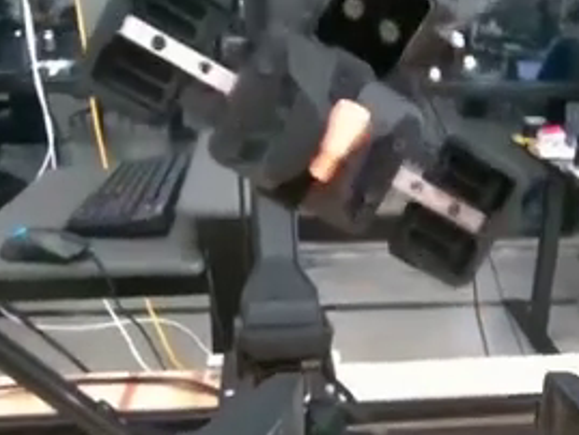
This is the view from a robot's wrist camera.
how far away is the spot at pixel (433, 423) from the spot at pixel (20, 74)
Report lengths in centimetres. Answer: About 335.2 cm
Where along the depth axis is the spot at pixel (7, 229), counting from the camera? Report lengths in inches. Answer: About 43.7 in
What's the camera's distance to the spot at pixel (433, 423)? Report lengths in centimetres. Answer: About 68.9 cm
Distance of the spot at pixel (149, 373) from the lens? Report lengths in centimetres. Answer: About 81.4 cm
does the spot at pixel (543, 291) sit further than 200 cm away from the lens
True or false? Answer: True
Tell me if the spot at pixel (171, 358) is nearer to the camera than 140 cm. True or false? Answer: False
